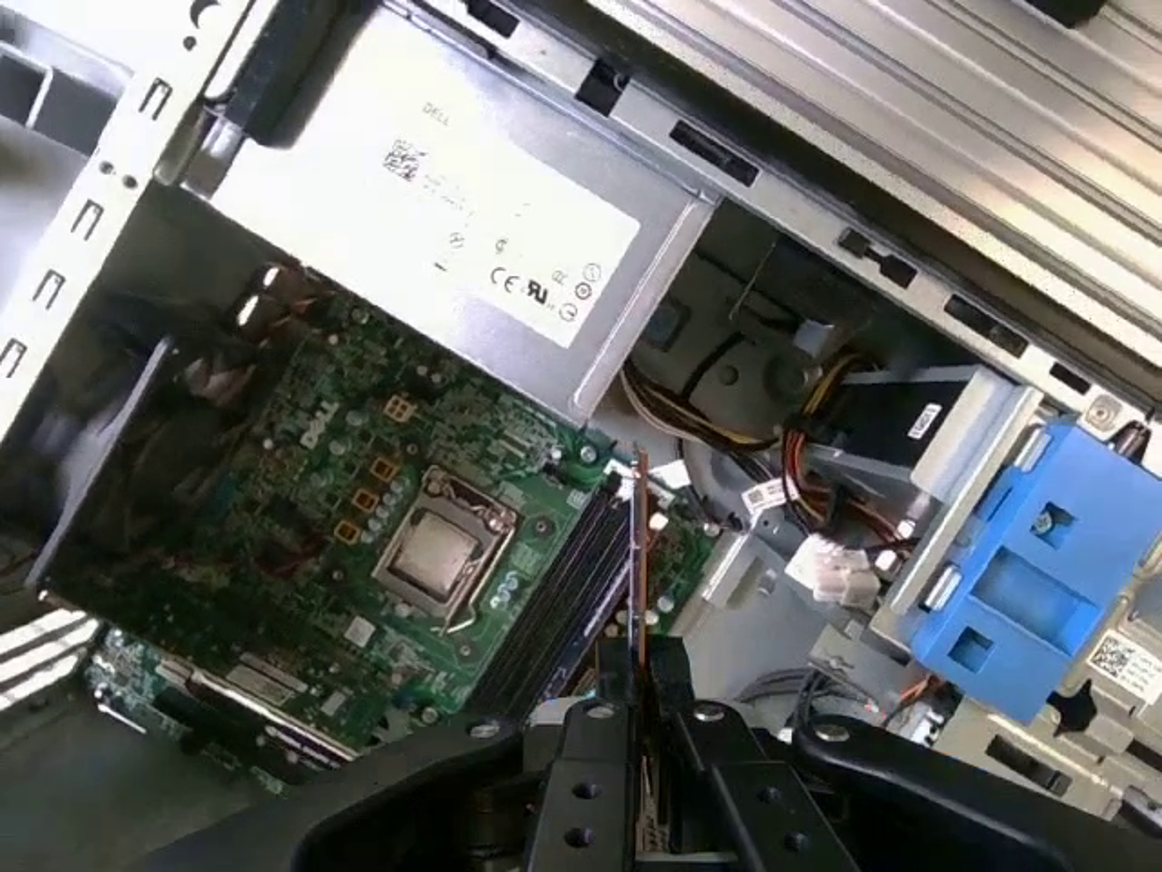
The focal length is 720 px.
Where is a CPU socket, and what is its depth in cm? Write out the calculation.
Location: (454, 535)
Edge pixels: (410, 603), (476, 490)
Size in pixels = √((476 - 410)² + (603 - 490)²) = 131 px
Real size ≈ 6.7 cm
Distance from the camera = focal length × real size / size in pixels = 720 × 6.7 / 131 = 36.8 cm
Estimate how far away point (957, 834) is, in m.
0.09
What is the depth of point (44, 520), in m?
0.22
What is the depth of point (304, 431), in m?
0.36
